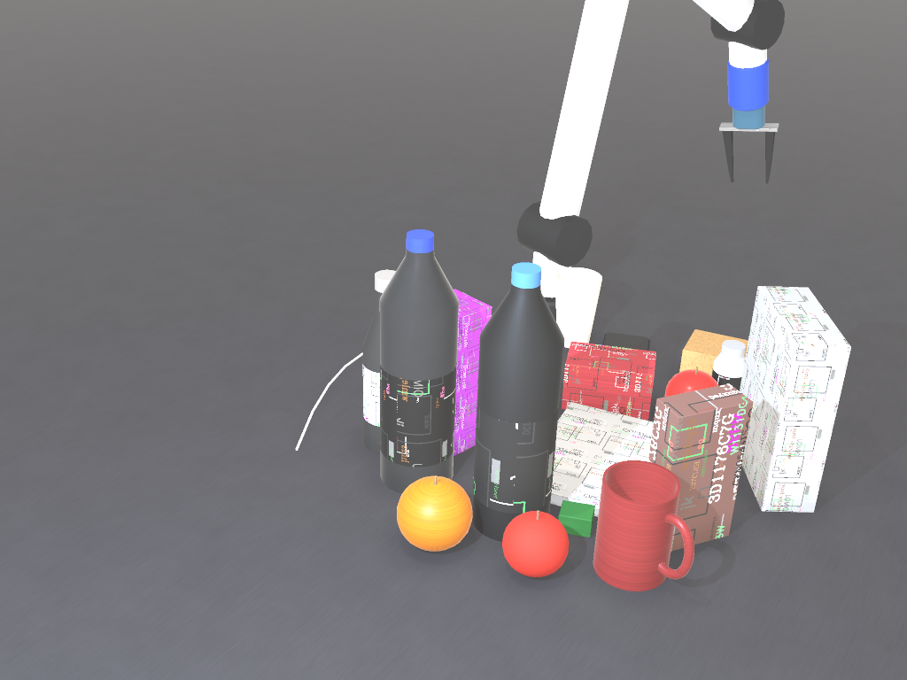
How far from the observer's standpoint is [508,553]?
1.09 metres

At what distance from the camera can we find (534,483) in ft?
3.72

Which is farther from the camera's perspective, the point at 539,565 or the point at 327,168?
the point at 327,168

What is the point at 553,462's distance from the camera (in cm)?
114.9

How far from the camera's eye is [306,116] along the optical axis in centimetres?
268.1

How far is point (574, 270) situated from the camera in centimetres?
158.3

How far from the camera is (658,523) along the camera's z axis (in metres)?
1.06

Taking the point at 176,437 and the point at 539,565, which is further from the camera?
the point at 176,437

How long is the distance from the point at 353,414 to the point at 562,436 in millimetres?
278

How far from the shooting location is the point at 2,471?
4.123 ft

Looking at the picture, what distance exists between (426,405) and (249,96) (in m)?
1.89

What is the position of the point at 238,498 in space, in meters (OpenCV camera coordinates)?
(-0.249, 0.184, 1.221)

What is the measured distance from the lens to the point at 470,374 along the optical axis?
1278 millimetres

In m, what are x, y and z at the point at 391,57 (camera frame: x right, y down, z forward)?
(-0.196, -0.886, 3.309)

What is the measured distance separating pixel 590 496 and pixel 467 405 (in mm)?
189

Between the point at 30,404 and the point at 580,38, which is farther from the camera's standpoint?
the point at 580,38

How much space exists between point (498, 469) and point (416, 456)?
0.412 feet
